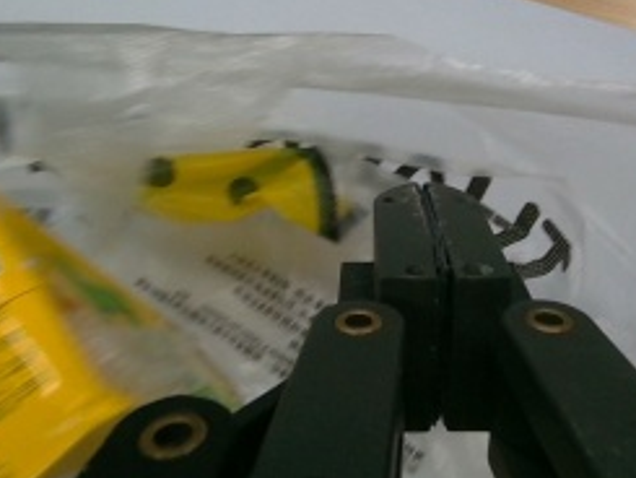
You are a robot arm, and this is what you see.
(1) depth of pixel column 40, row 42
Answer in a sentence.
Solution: The range from the camera to pixel column 40, row 42 is 29.3 cm.
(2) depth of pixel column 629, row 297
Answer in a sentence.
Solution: The range from the camera to pixel column 629, row 297 is 17.7 cm.
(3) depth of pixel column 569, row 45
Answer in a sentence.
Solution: The range from the camera to pixel column 569, row 45 is 23.5 cm.
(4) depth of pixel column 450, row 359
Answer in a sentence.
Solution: The range from the camera to pixel column 450, row 359 is 7.9 cm.
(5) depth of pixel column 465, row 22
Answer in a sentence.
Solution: The range from the camera to pixel column 465, row 22 is 25.3 cm.
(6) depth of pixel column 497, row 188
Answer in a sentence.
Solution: The range from the camera to pixel column 497, row 188 is 20.8 cm.
